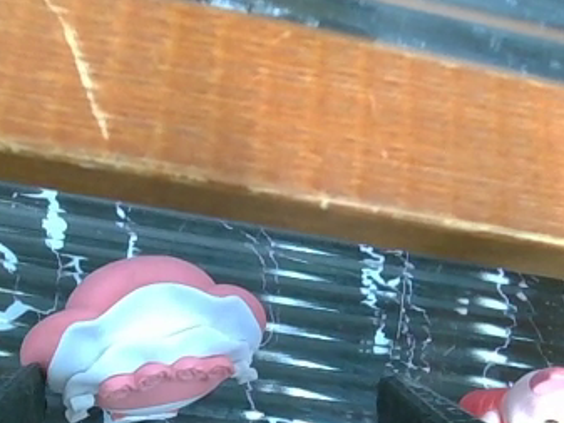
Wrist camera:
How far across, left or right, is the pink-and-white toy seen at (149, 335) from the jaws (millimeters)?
left: 14 mm
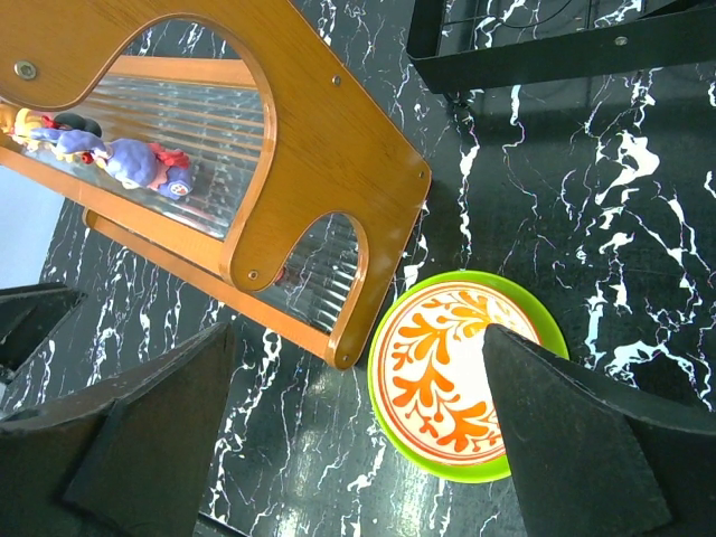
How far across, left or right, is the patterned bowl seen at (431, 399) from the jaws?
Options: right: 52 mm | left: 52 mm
right: 52 mm
